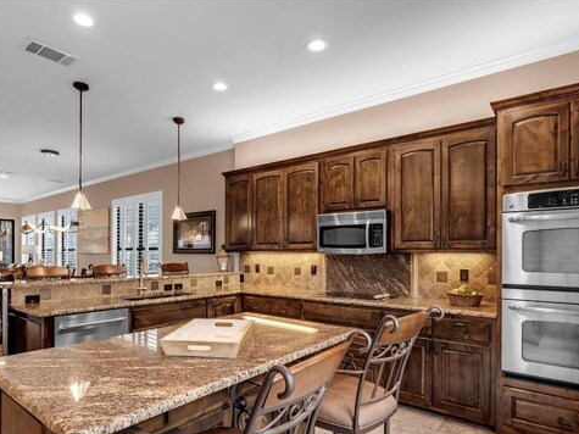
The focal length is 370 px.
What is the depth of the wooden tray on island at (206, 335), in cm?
147.9
